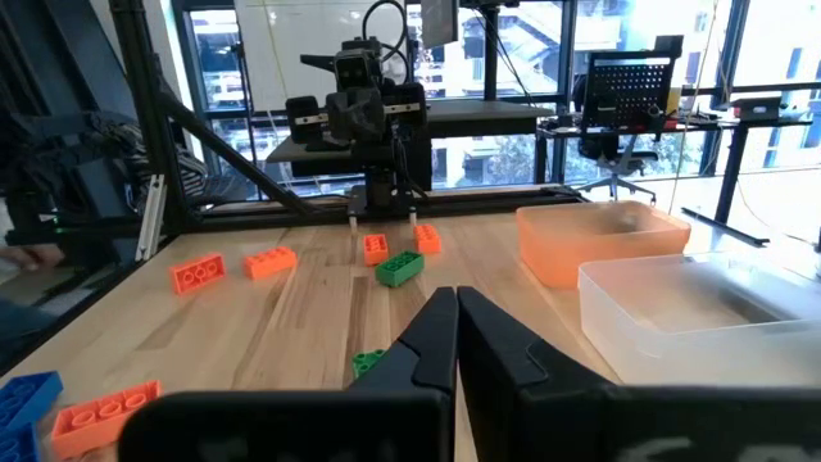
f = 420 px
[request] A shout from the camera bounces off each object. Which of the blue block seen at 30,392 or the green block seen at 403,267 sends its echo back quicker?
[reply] the blue block
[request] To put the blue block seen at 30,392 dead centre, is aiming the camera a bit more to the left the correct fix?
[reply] yes
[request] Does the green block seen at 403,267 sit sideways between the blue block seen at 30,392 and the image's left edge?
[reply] no
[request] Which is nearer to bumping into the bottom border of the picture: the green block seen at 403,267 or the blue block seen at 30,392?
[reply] the blue block
